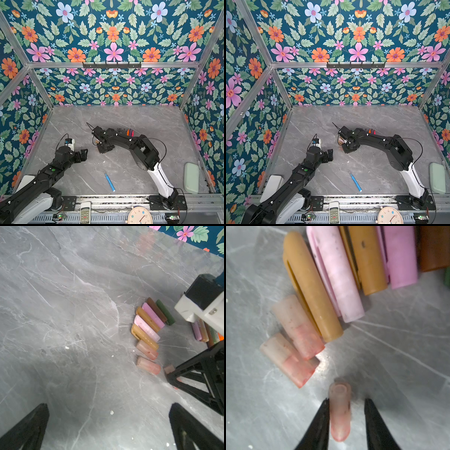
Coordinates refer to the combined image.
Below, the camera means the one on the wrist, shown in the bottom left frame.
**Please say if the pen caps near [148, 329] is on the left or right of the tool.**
Right, no doubt.

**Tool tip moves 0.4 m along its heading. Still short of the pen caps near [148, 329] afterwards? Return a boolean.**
False

